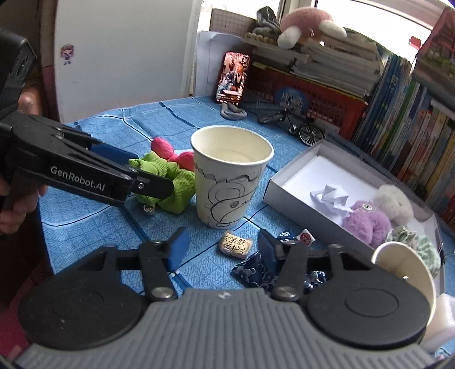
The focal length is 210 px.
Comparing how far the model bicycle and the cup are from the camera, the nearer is the cup.
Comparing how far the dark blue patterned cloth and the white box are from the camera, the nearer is the dark blue patterned cloth.
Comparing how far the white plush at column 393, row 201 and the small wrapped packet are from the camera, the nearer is the small wrapped packet.
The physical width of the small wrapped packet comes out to 2.1 cm.
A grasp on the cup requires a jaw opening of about 6.3 cm.
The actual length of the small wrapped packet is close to 3.2 cm.
